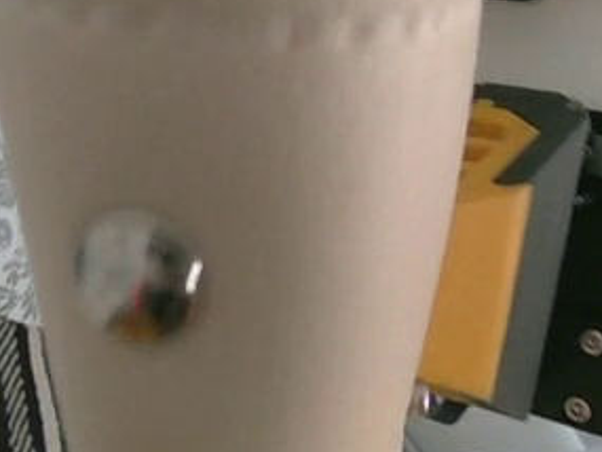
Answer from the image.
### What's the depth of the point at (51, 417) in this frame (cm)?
40.5 cm.

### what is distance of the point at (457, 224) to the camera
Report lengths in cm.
12.4 cm.

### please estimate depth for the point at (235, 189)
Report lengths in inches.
1.8 in.

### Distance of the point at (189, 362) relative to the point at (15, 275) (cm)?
43.3 cm.

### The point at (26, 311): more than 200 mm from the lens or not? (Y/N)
Y.

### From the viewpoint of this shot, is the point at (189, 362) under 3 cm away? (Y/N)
N.

